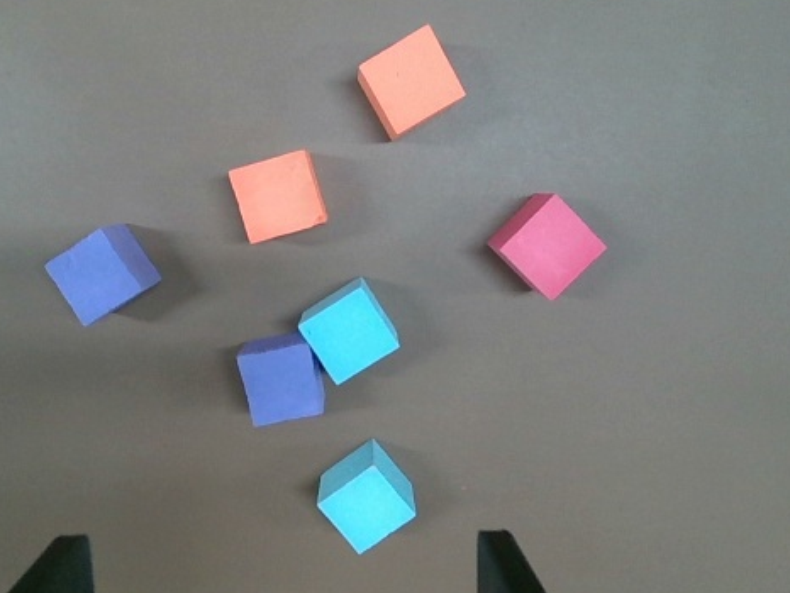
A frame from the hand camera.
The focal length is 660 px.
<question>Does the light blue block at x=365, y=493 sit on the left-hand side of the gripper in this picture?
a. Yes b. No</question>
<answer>b.</answer>
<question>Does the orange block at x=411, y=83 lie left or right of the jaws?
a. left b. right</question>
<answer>b.</answer>
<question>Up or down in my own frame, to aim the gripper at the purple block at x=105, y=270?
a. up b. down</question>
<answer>a.</answer>
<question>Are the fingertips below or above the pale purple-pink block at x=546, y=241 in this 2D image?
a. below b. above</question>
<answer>a.</answer>
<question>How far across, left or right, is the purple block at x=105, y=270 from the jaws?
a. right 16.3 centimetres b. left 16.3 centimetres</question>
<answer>b.</answer>
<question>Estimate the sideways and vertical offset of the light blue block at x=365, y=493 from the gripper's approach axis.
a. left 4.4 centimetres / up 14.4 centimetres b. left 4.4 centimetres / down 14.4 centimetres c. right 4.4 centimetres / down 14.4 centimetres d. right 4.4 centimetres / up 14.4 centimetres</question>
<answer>c.</answer>
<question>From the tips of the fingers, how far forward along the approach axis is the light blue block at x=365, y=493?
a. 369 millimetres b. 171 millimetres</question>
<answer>a.</answer>
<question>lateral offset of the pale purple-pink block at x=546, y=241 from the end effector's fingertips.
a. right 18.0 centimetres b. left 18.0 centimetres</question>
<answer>a.</answer>
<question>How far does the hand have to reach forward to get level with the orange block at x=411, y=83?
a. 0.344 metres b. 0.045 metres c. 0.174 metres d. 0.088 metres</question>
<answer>a.</answer>
